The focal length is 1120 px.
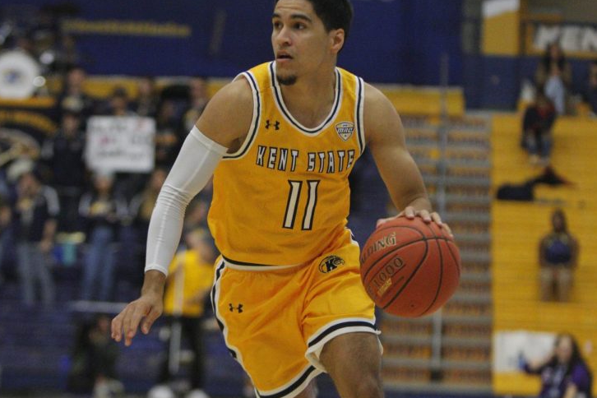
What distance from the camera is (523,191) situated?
56.9ft

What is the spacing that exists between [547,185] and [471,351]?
3633 millimetres

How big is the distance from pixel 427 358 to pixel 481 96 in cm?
650

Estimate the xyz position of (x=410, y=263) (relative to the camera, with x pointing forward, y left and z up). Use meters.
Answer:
(4.58, -0.46, -0.26)

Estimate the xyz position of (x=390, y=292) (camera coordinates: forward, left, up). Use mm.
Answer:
(4606, -377, -383)

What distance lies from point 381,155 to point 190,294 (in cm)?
830

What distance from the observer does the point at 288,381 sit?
16.1ft

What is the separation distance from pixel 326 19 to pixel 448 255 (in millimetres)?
1126

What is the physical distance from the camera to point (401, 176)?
4.86m

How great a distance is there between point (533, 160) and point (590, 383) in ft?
19.7

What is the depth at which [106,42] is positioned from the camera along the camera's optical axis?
21.4 metres

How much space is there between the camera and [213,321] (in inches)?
558

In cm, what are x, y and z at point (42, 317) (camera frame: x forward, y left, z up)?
(1461, 333, -154)

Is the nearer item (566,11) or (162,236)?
(162,236)

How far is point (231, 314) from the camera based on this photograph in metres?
5.00

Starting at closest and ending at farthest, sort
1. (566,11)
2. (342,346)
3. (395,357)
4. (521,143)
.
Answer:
(342,346), (395,357), (521,143), (566,11)

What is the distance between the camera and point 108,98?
18.0m

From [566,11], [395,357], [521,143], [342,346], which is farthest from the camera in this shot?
[566,11]

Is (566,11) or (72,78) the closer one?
(72,78)

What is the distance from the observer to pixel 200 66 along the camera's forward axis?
2132cm

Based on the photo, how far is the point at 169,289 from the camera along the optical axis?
526 inches

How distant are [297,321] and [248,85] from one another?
1.04m

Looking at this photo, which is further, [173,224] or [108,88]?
[108,88]
